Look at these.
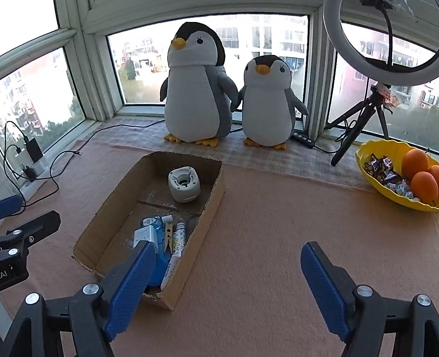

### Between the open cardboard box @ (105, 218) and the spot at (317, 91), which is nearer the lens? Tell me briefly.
The nearer one is the open cardboard box @ (105, 218).

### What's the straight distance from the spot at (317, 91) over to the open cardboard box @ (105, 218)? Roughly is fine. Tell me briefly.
They're about 0.51 metres apart.

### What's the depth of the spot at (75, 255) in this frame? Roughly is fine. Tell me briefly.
Approximately 0.27 metres.

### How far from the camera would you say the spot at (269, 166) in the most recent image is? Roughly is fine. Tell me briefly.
That's 0.48 metres.

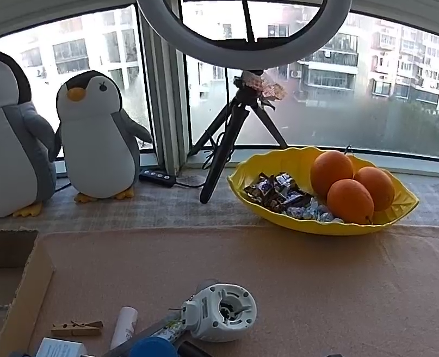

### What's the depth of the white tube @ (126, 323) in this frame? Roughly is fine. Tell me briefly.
About 0.32 metres.

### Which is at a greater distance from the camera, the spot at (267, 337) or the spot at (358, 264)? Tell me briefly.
That's the spot at (358, 264).

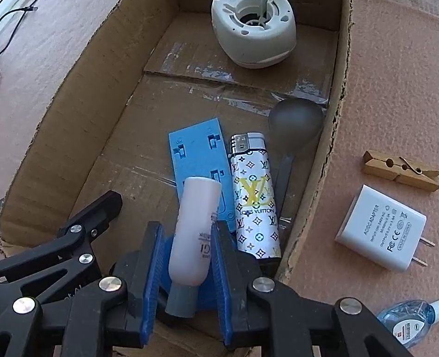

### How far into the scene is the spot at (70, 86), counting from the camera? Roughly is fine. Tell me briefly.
0.17 metres from the camera.

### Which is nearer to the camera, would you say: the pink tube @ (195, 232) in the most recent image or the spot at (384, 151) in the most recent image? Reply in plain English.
The pink tube @ (195, 232) in the most recent image, I think.

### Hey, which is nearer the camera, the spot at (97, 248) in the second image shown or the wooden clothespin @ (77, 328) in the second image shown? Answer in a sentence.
Pretty sure it's the wooden clothespin @ (77, 328) in the second image shown.

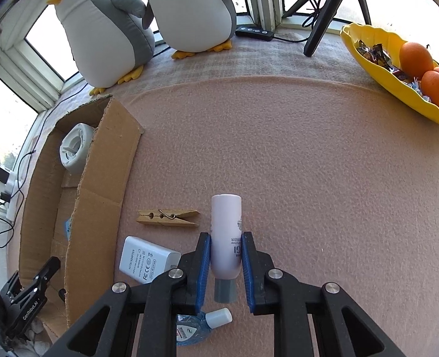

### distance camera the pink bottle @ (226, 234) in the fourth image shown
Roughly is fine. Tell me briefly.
0.11 metres or so.

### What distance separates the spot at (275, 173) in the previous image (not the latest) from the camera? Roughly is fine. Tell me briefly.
Around 0.18 metres.

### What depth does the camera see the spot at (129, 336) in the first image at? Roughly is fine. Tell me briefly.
Approximately 0.24 metres.

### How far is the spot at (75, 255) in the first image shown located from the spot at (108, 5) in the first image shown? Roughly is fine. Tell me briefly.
About 0.64 metres, straight-line.

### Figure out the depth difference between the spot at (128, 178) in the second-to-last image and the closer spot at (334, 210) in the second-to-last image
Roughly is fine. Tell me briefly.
It's 0.03 metres deeper.

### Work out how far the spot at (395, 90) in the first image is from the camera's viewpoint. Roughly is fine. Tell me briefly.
Estimated at 0.41 metres.

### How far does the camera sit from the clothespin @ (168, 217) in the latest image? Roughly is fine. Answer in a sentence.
The clothespin @ (168, 217) in the latest image sits about 0.15 metres away.

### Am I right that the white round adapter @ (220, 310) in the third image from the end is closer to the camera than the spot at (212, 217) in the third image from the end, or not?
Yep

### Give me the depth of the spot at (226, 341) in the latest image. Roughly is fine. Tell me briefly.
That's 0.11 metres.

